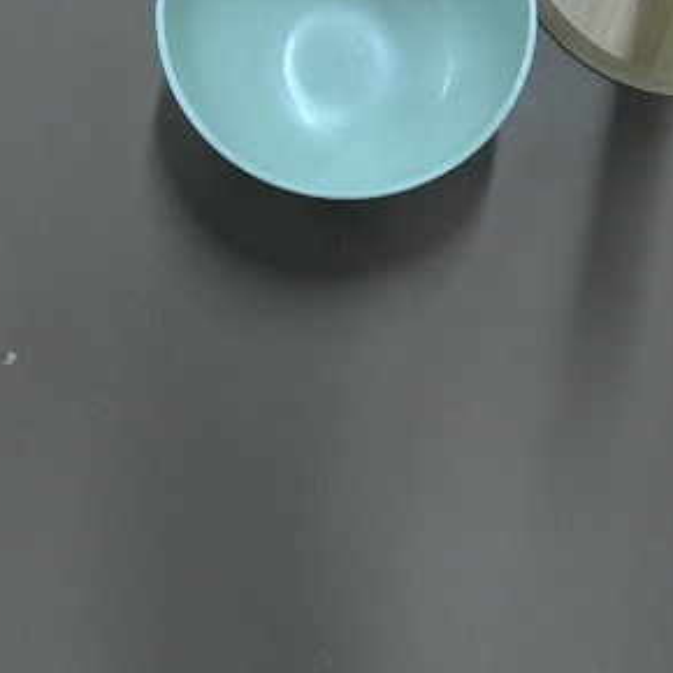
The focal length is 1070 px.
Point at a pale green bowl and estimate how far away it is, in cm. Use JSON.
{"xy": [346, 8], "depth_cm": 42.7}
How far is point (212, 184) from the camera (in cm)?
42.5
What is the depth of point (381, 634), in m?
0.399
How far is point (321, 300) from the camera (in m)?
0.418
